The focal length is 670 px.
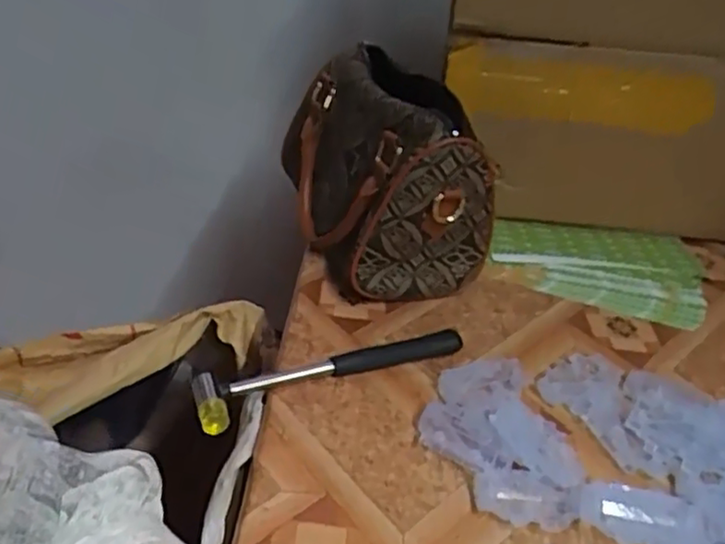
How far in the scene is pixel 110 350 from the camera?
27.33 inches

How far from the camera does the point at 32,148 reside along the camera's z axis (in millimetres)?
1376

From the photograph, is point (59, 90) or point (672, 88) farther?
point (59, 90)

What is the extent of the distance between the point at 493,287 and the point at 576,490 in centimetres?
24.9

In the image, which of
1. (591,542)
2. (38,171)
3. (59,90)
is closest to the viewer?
(591,542)

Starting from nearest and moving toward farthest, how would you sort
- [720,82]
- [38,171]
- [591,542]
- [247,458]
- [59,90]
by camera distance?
[591,542] → [247,458] → [720,82] → [59,90] → [38,171]

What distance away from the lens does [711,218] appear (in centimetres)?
78.1

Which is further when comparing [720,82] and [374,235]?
[720,82]

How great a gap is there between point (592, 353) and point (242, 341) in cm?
34.4

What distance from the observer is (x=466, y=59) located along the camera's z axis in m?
0.673

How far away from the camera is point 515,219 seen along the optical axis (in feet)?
2.489

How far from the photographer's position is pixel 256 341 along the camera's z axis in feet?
2.273

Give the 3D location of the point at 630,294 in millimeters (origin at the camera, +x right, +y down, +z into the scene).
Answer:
(258, 22, 647)

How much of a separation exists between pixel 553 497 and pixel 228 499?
0.691ft

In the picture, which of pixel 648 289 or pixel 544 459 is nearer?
pixel 544 459

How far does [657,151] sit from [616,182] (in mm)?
53

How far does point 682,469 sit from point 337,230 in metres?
0.342

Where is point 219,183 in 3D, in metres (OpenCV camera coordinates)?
(-0.250, -0.156, 1.177)

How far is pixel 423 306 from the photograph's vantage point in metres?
0.604

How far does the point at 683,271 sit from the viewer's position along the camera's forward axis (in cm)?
67.9

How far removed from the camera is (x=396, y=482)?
0.435 meters

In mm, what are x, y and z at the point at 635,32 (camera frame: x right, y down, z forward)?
(358, -315, 882)

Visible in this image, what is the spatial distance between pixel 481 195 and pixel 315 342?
0.185 meters
